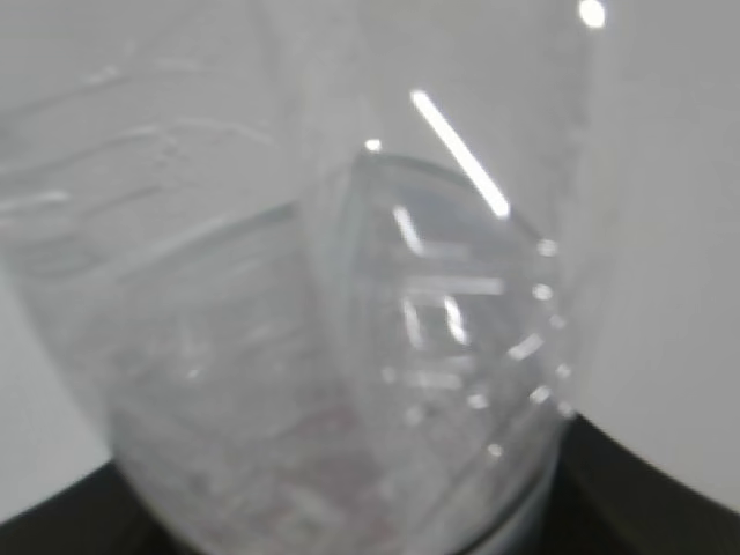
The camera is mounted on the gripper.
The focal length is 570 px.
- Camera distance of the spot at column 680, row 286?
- About 10.0 in.
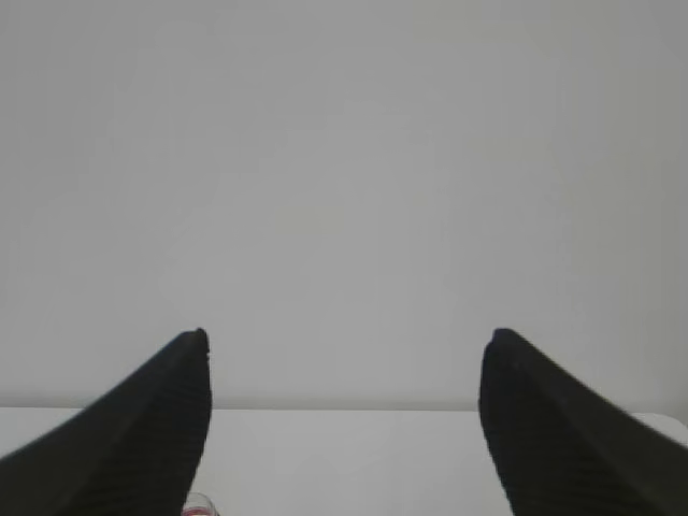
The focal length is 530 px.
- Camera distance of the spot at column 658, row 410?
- About 23.5 in.
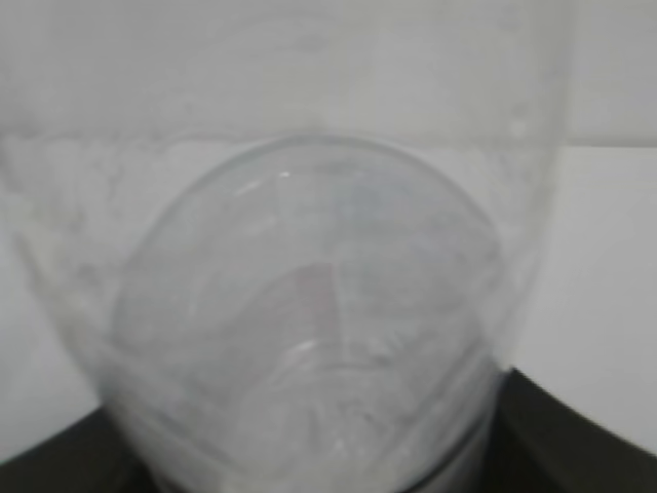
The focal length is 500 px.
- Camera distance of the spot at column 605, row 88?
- About 17.5 in.
